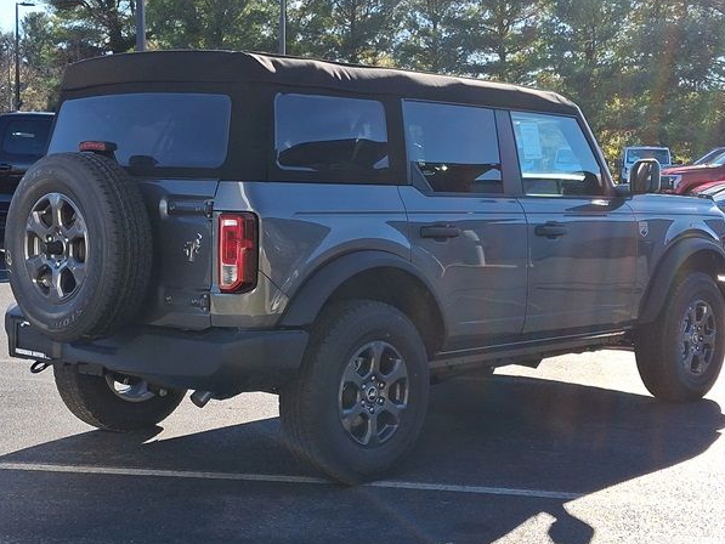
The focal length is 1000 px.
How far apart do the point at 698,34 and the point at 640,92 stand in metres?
2.95

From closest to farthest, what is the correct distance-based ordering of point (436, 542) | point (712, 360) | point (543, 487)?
point (436, 542), point (543, 487), point (712, 360)

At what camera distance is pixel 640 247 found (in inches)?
249

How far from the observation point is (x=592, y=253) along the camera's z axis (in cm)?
597

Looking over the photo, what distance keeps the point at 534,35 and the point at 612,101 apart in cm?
438

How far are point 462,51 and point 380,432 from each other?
38.4 metres

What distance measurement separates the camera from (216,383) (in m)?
4.28

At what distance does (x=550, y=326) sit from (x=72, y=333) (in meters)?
2.75

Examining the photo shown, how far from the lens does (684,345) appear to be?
6.69 m

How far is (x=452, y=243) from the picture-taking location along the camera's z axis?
513 centimetres

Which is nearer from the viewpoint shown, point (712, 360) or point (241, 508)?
point (241, 508)

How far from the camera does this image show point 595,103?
3948 centimetres

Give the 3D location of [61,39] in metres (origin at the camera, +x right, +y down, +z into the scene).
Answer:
(-13.77, -10.63, 45.71)

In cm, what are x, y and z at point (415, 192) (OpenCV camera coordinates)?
(27, -40, 503)

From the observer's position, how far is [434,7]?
42.7 m

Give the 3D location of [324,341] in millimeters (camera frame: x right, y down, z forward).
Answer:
(-172, 319, 4568)

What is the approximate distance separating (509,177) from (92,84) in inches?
90.6

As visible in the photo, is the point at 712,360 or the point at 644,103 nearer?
the point at 712,360

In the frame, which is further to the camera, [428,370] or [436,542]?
[428,370]

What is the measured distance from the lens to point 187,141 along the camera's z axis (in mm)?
4562

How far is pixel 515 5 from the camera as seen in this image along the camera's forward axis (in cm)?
4171

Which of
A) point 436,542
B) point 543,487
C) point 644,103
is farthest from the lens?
point 644,103

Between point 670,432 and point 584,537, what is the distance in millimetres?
1977
